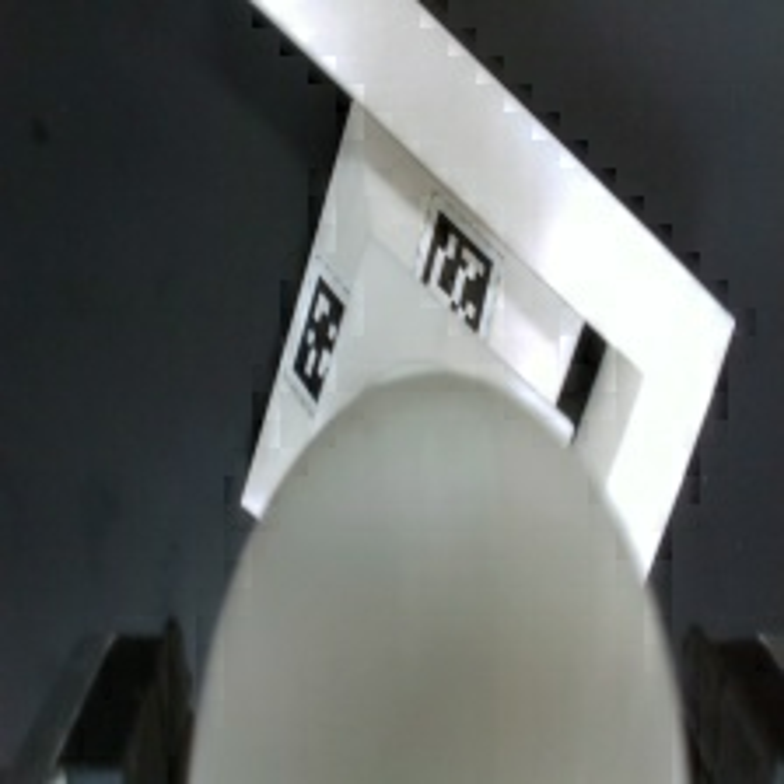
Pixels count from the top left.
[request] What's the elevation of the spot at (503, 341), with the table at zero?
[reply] 16 mm
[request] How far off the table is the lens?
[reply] 184 mm
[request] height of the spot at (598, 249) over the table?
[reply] 31 mm
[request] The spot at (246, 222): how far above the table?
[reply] 0 mm
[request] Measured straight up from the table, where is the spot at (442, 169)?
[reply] 31 mm
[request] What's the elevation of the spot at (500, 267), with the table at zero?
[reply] 16 mm
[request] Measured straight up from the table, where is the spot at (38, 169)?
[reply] 0 mm
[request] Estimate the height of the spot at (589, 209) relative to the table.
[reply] 31 mm
